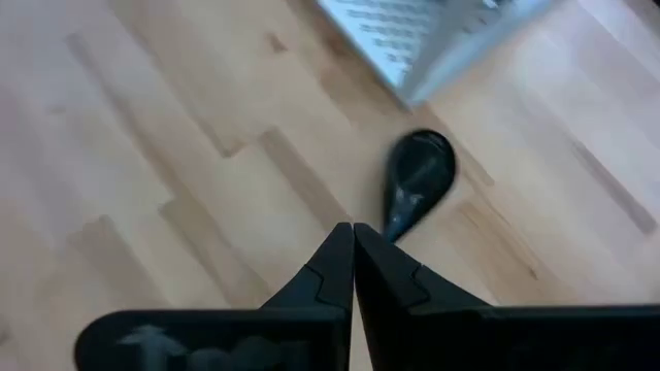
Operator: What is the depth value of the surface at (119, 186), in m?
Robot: 0.234
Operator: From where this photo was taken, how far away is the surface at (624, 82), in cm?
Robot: 25.8
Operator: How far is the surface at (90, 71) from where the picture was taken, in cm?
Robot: 25.2
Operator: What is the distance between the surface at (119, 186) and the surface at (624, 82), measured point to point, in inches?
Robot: 15.2
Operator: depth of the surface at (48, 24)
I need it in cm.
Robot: 25.9
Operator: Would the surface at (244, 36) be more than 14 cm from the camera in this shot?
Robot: yes
